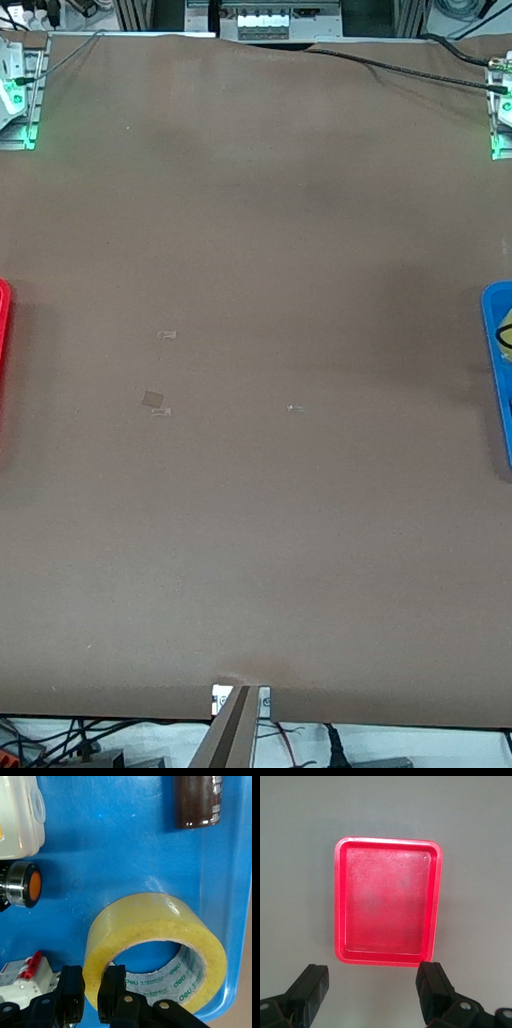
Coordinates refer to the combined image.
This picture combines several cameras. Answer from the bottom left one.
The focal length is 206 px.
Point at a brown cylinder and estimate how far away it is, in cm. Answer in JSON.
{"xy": [198, 800], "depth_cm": 12.7}
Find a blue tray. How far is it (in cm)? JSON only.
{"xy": [109, 839], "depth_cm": 16.1}
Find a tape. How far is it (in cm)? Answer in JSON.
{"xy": [157, 918], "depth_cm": 12.9}
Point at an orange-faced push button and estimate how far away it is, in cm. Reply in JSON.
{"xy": [13, 884], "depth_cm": 14.4}
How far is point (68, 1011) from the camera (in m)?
0.12
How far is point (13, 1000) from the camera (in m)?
0.19
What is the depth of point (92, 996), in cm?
15.0
